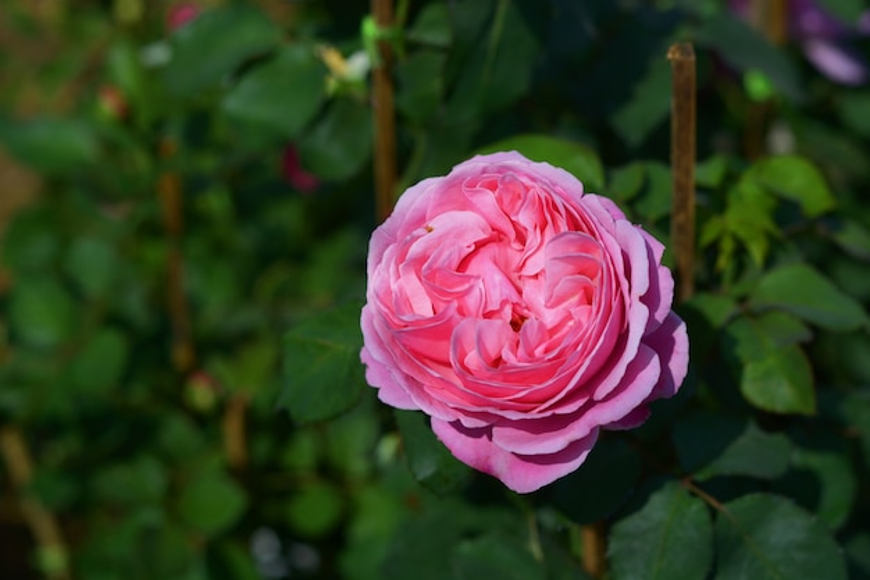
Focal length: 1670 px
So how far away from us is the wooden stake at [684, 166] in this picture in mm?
565 mm
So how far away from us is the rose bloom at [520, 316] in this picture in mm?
508 mm
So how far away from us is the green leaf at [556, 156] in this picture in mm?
591 mm
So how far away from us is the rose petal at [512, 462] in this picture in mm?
497 mm
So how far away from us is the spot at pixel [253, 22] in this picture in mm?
711 mm
